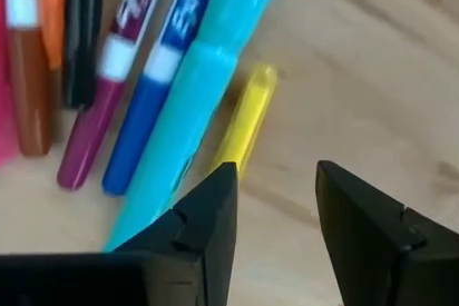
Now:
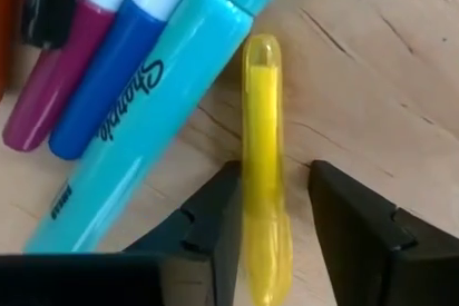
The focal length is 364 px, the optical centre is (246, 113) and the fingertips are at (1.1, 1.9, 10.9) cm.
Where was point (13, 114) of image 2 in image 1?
[63, 161]
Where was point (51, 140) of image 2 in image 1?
[104, 181]
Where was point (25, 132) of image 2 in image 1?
[73, 174]
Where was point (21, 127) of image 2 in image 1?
[70, 170]
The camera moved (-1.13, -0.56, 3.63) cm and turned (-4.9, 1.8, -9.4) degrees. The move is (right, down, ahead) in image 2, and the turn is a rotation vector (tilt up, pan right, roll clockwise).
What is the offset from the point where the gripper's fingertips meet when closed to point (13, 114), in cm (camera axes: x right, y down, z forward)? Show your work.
Same point in image 1: (63, 161)
Lens distortion: small
With the camera's turn undone = (63, 161) rotated by (4.9, -1.8, 9.4) degrees = (46, 99)
Parallax in x = 46 - 13 = 33 px
Pixels from centre = 46 - 246 = -200 px
Depth = (focal length * move right - pixels from centre * move ahead) / parallax = (364 * (-1.13) - (-200) * 3.63) / 33 = (-411.32 - (-726)) / 33 = 314.68 / 33 = 9.5 cm
Right of the camera = (x - centre x) * depth / focal length = (13 - 246) * 9.5 / 364 = -6.1 cm
Down from the camera = (y - centre y) * depth / focal length = (114 - 113) * 9.5 / 364 = 0.0 cm
From the fingertips = (right, down, depth) - fingertips = (-6.1, 0.0, 9.5) - (1.1, 1.9, 10.9) = (-7.2, -1.9, -1.4) cm
Between the fingers? no
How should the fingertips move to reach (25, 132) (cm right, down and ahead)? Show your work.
Same point in image 1: (73, 174)
Lens distortion: small
With the camera's turn undone = (73, 174) rotated by (4.9, -1.8, 9.4) degrees = (55, 113)
Parallax in x = 55 - 25 = 30 px
Pixels from centre = 55 - 246 = -191 px
Depth = (focal length * move right - pixels from centre * move ahead) / parallax = (364 * (-1.13) - (-191) * 3.63) / 30 = (-411.32 - (-693.33)) / 30 = 282.01 / 30 = 9.4 cm
Right of the camera = (x - centre x) * depth / focal length = (25 - 246) * 9.4 / 364 = -5.7 cm
Down from the camera = (y - centre y) * depth / focal length = (132 - 113) * 9.4 / 364 = 0.5 cm
From the fingertips = (right, down, depth) - fingertips = (-5.7, 0.5, 9.4) - (1.1, 1.9, 10.9) = (-6.8, -1.4, -1.5) cm
Between the fingers? no
